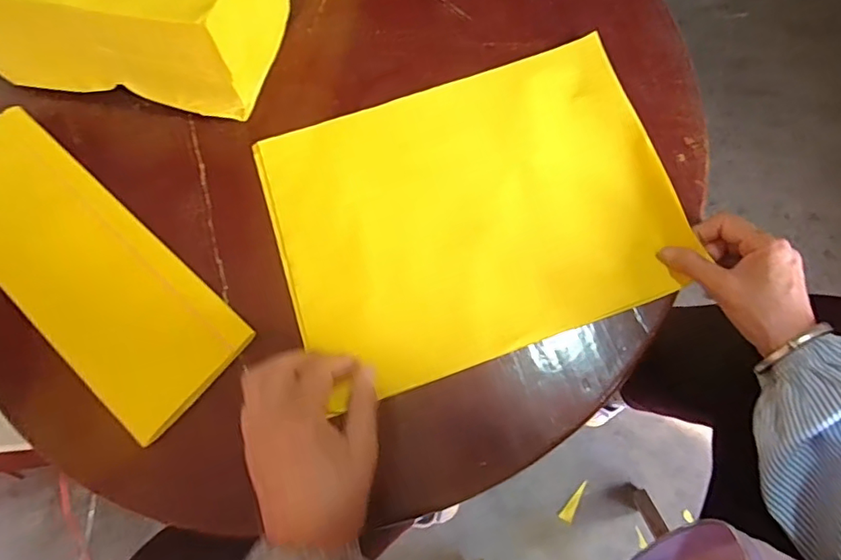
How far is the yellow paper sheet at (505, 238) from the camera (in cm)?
48.3
